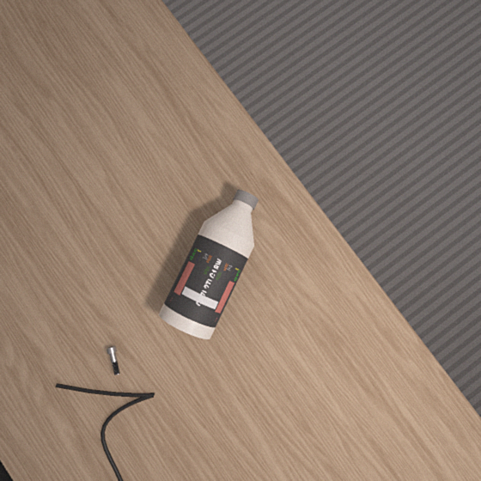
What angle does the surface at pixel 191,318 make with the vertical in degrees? roughly 79 deg
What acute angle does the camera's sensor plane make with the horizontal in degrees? roughly 6 deg
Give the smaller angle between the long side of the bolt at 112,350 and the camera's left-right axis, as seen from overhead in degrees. roughly 74 deg
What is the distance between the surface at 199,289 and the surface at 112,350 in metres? roughly 0.152 m
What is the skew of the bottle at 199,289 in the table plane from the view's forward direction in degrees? roughly 24 deg
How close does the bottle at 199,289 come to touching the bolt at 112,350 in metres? roughly 0.078 m
